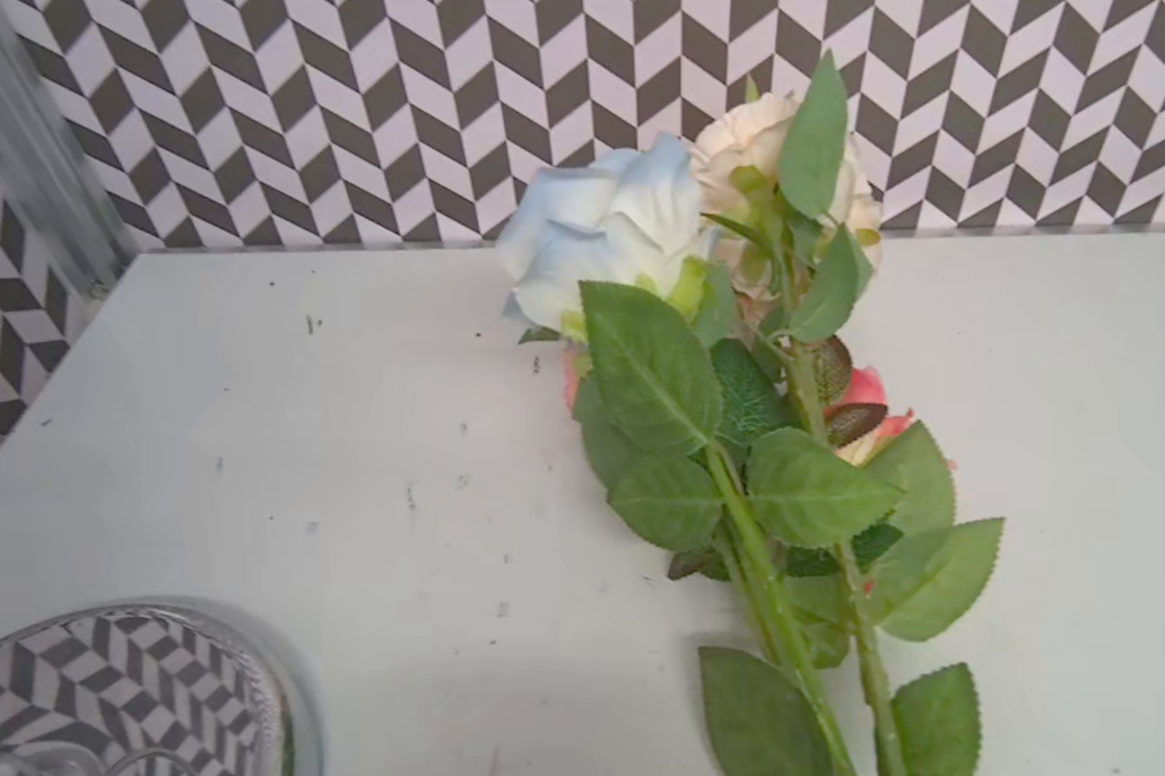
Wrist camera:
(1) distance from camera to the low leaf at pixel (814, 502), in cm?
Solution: 23.1 cm
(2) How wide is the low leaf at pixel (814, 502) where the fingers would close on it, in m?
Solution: 0.041 m
